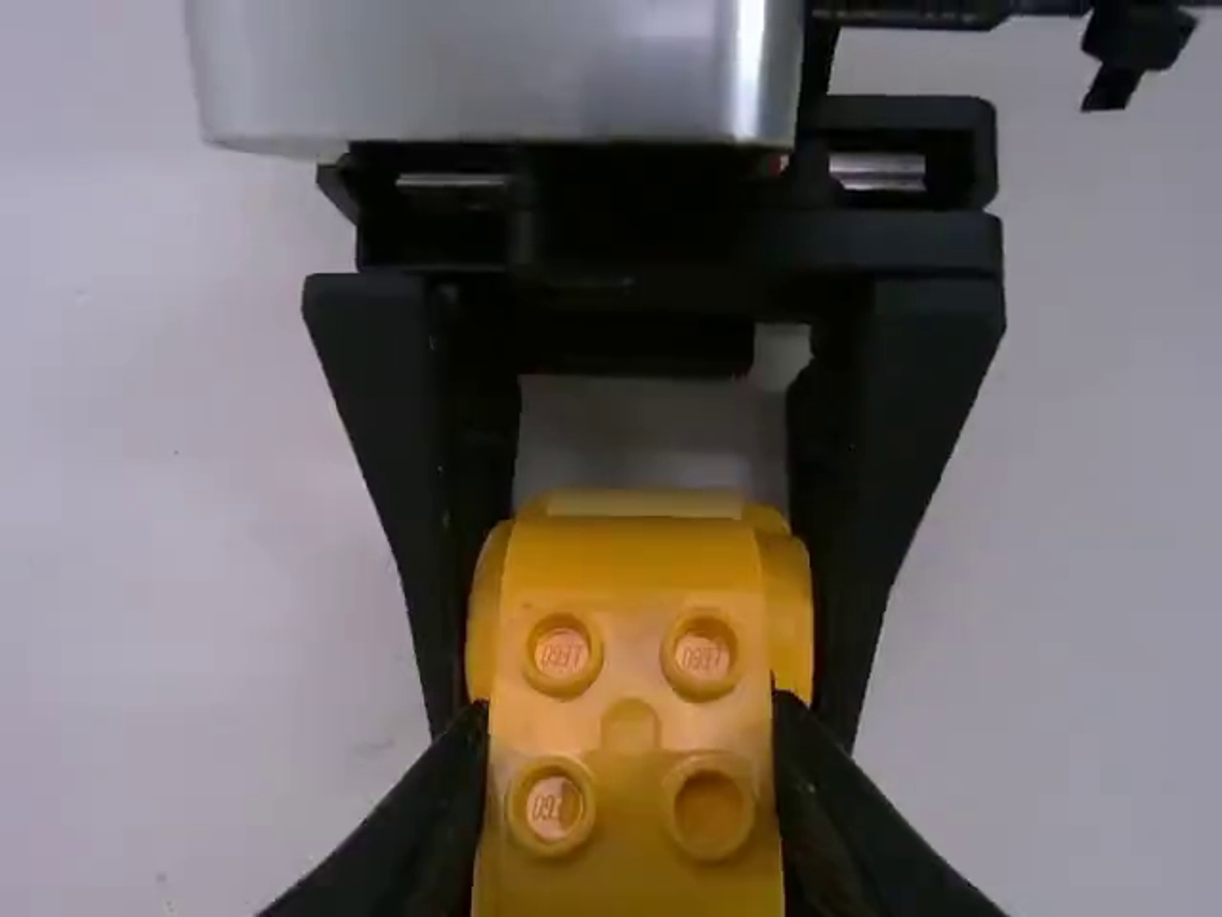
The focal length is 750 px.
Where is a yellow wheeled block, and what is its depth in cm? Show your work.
Pixel: (638, 619)
Opposite edges: (491, 704), (770, 704)
Size in the image = 770 - 491 = 279 px
Physical size: about 3.1 cm
Distance = focal length * physical size / size in the image = 750 * 3.1 / 279 = 8.3 cm
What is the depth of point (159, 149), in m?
0.22
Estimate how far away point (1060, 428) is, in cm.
16.0
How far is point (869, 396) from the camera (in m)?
0.10
